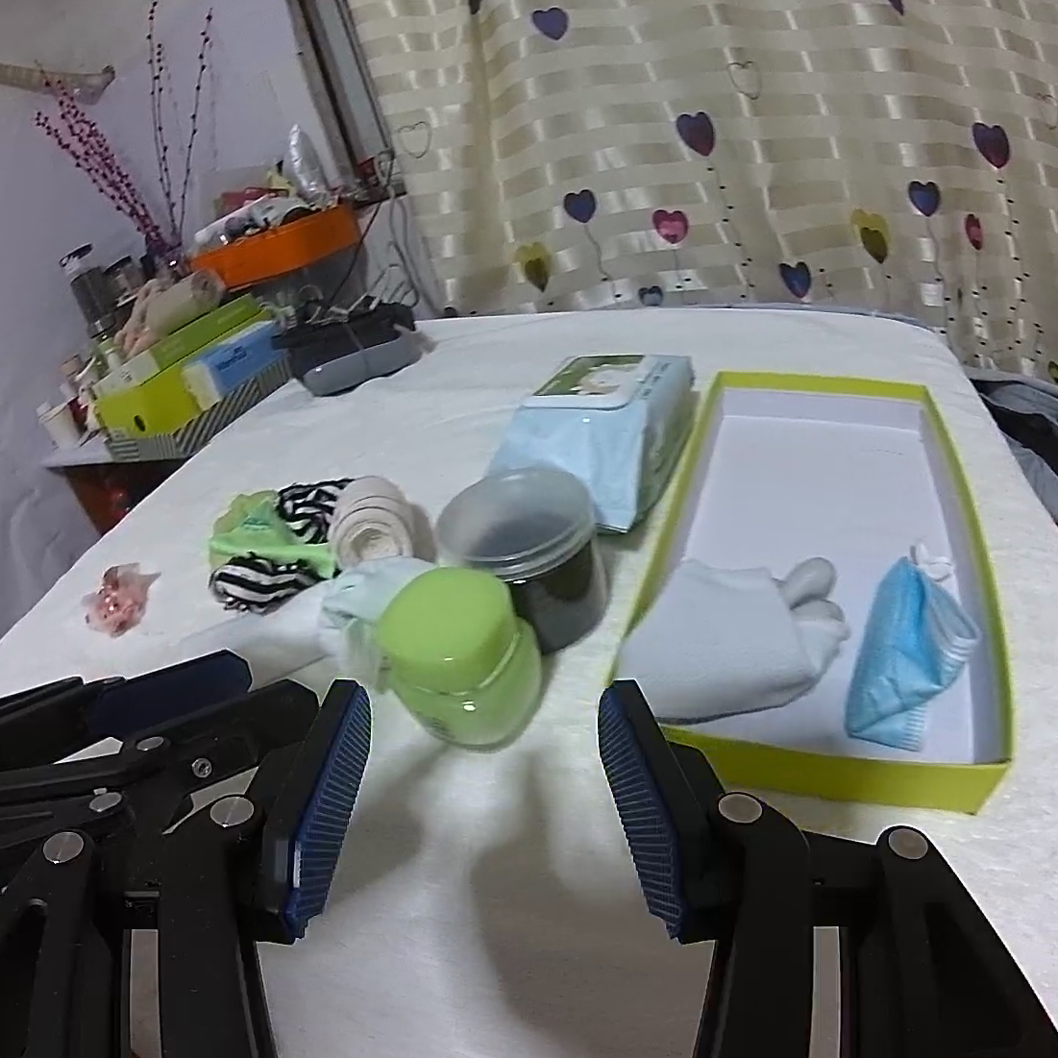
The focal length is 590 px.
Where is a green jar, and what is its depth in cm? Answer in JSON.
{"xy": [463, 659], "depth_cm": 20.0}
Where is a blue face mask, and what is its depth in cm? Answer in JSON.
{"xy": [917, 642], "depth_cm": 16.4}
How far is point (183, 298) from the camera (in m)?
0.761
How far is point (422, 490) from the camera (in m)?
0.410
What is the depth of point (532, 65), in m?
0.576
